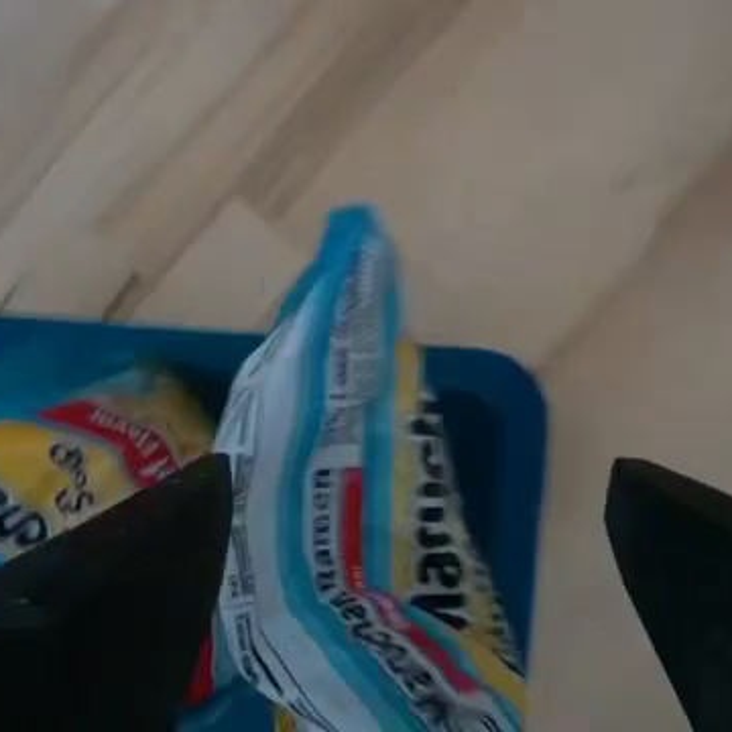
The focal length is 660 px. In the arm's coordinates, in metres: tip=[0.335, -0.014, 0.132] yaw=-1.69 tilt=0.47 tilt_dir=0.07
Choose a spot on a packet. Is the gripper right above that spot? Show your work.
Packet: pixel (318, 458)
Going straight down, the gripper lands at: (430, 464)
Error right in the image ≈ -0.022 m
Error up in the image ≈ 0.004 m
Image right, in the arm's axes = (cos(yaw), sin(yaw)) = (cos(-1.69), sin(-1.69)) = (-0.119, -0.993)
Image up, in the arm's axes = (-sin(yaw), cos(yaw)) = (0.993, -0.119)
Move = error right × image right + error up × image up = -0.022 × (-0.119, -0.993) + 0.004 × (0.993, -0.119) = (0.007, 0.021) m
Target = tip + move = (0.335, -0.014) + (0.007, 0.021) = (0.342, 0.007) m
Length of the move = √(0.007² + 0.021²) = 0.022 m
Lined up (within 0.02 m)? 0.022 ≥ 0.02, so no
